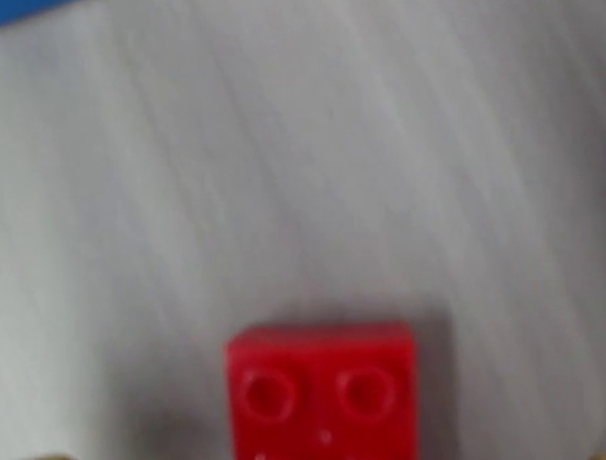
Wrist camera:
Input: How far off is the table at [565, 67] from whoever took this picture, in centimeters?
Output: 10.5 cm
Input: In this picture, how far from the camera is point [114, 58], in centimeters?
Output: 11.4 cm
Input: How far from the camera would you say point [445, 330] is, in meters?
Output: 0.109 m
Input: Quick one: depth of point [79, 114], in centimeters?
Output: 11.5 cm
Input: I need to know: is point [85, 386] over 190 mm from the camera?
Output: No
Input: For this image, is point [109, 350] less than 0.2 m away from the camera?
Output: Yes
